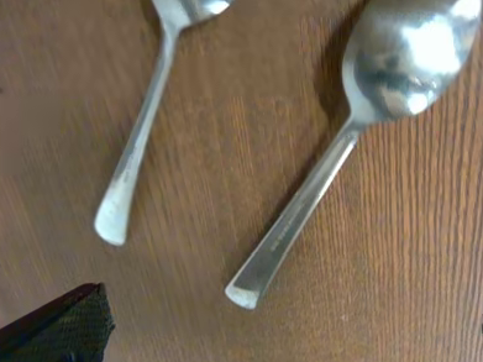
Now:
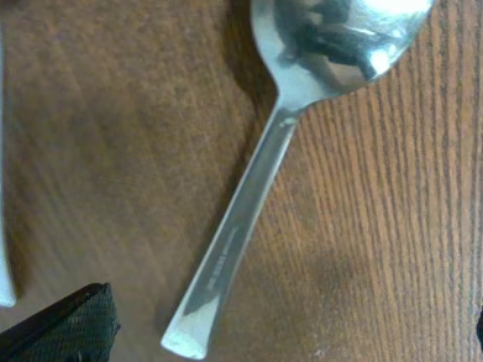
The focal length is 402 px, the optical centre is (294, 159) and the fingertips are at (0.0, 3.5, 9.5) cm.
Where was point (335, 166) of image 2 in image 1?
[378, 171]
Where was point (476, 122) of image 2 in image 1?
out of view
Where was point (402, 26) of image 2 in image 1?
[438, 80]
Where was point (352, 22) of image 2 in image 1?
[406, 74]
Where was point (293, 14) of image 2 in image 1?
[368, 64]
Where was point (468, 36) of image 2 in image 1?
out of view
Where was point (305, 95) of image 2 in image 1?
[367, 118]
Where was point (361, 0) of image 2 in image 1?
[414, 61]
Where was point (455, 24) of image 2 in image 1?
[474, 83]
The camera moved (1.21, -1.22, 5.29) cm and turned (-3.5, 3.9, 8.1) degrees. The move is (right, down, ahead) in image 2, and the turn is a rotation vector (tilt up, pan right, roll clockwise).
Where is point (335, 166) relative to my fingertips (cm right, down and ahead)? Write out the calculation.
Same point in image 1: (378, 171)
Lens distortion: small
Corrected for the turn = (378, 171) rotated by (3.5, -3.9, -8.1) degrees = (349, 137)
Parallax in y = 137 - 166 = -29 px
Pixels from centre = 137 - 159 = -22 px
Depth = (focal length * move down - pixels from centre * move ahead) / parallax = (402 * (-1.22) - (-22) * 5.29) / (-29) = (-490.44 - (-116.38)) / (-29) = -374.06 / (-29) = 12.9 cm
Right of the camera = (x - centre x) * depth / focal length = (335 - 294) * 12.9 / 402 = 1.3 cm
Down from the camera = (y - centre y) * depth / focal length = (166 - 159) * 12.9 / 402 = 0.2 cm
Offset = (right, down, depth) - fingertips = (1.3, 0.2, 12.9) - (0.0, 3.5, 9.5) = (1.3, -3.3, 3.4) cm
Would closing now pinch that exact spot? no
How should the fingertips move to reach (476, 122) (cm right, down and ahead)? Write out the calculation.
Same point in image 1: out of view, so can't triangulate
Estimated depth ~ 11.7 cm
Right of the camera = (x - centre x) * depth / focal length = (476 - 294) * 11.7 / 402 = 5.3 cm
Down from the camera = (y - centre y) * depth / focal length = (122 - 159) * 11.7 / 402 = -1.1 cm
Offset = (right, down, depth) - fingertips = (5.3, -1.1, 11.7) - (0.0, 3.5, 9.5) = (5.3, -4.6, 2.2) cm
Would closing now pinch that exact spot? no
